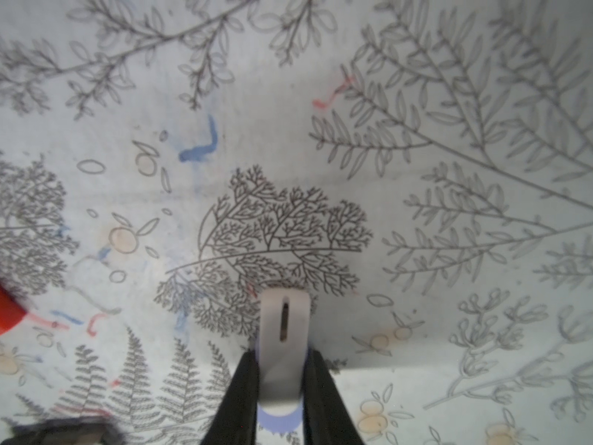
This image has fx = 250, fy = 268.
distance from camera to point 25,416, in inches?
4.2 inches
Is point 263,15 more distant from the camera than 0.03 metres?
yes
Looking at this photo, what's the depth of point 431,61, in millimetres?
65 millimetres
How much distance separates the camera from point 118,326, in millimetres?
90 millimetres
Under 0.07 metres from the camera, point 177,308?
no
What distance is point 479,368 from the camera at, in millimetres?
102 millimetres
